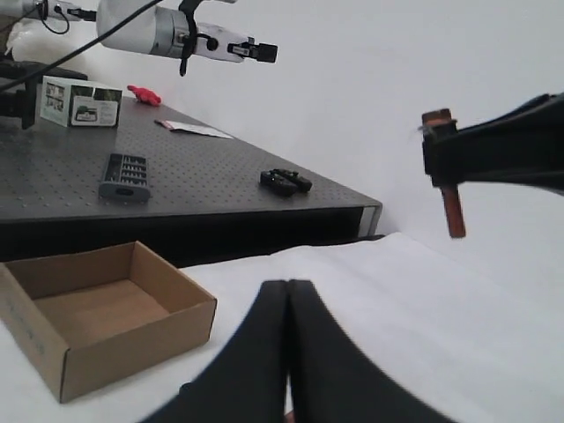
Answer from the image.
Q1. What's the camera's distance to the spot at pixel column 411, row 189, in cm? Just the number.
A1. 92.5

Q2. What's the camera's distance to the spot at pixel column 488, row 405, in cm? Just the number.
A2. 45.6

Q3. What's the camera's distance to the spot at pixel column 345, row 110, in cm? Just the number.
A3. 103.2

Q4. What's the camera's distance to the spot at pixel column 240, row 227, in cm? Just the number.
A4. 70.9

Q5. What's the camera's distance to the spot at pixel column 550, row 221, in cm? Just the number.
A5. 73.8

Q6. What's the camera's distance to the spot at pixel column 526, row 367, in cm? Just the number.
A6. 54.7

